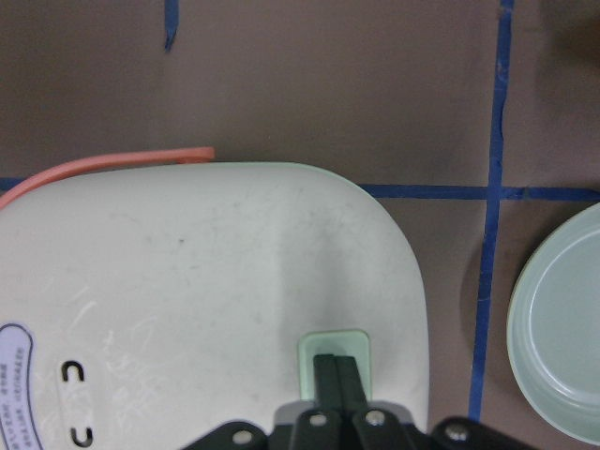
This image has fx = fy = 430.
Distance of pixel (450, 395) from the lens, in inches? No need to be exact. 14 in
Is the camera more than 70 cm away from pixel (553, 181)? no
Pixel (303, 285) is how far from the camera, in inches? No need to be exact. 6 in
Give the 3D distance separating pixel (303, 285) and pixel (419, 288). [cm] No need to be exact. 5 cm
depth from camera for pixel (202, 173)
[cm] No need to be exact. 16 cm
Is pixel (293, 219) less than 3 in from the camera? no
